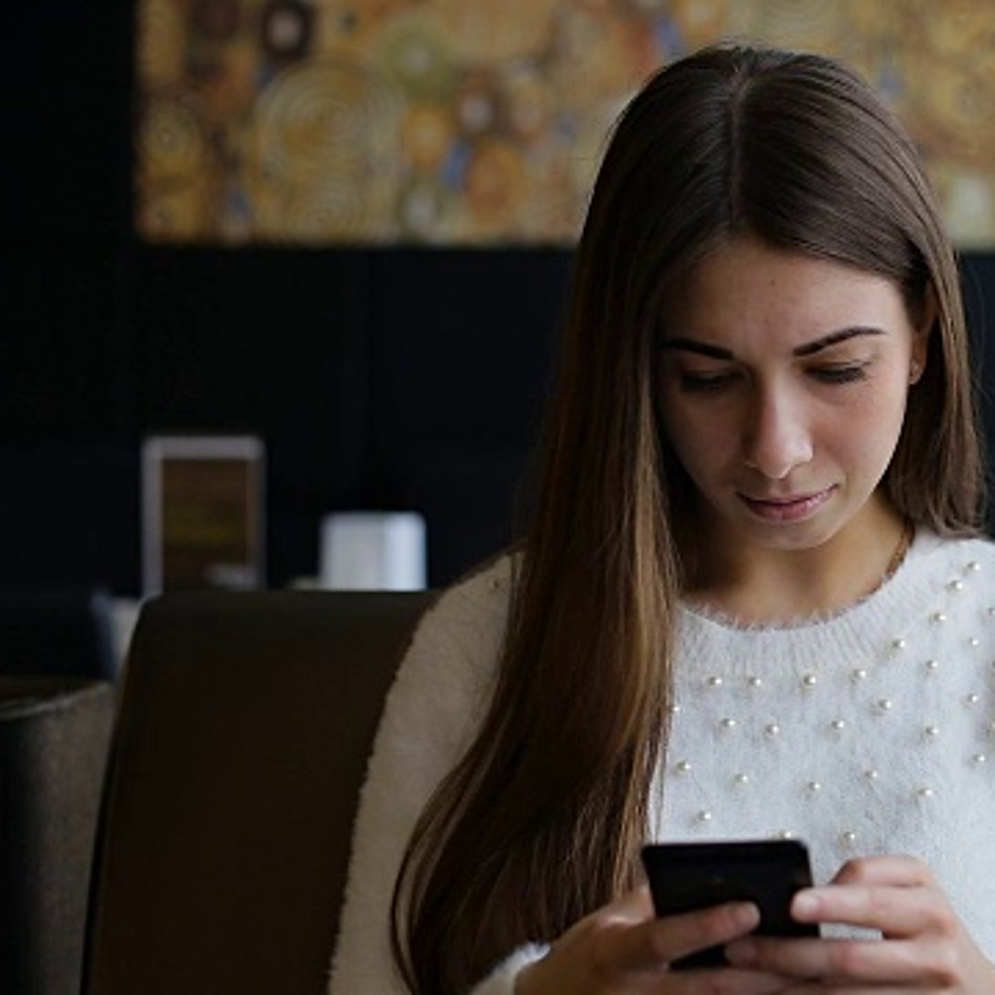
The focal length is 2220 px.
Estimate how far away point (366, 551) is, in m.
3.676
